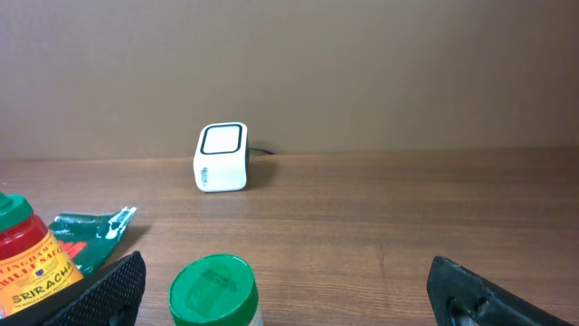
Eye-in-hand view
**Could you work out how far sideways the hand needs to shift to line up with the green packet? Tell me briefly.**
My estimate is 275 millimeters left.

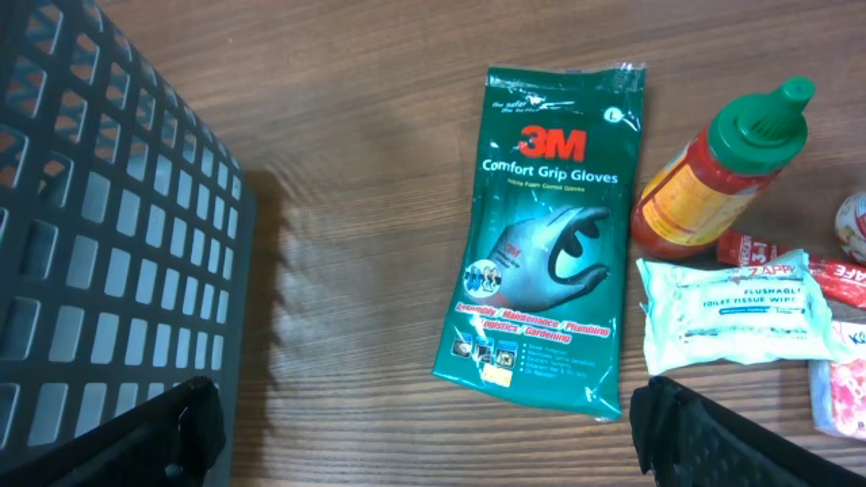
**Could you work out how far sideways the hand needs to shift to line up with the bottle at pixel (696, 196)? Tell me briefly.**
My estimate is 156 millimeters right.

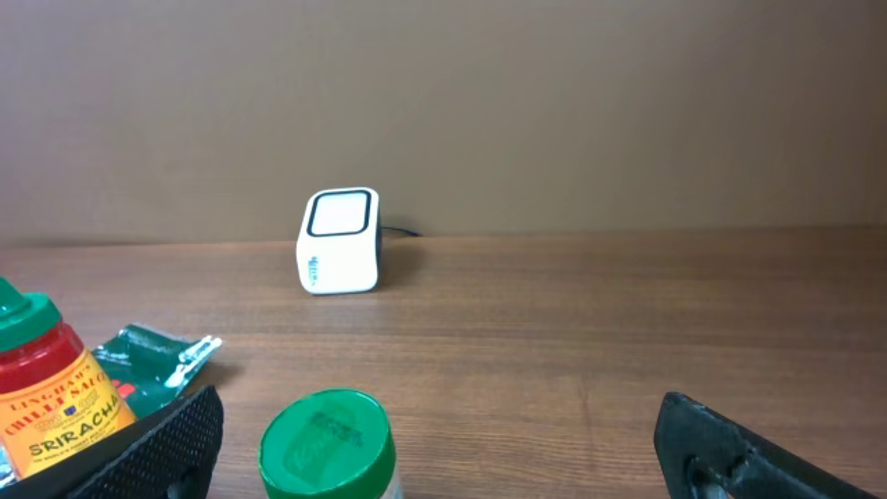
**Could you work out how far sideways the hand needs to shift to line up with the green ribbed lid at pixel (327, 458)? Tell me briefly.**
My estimate is 53 millimeters left.

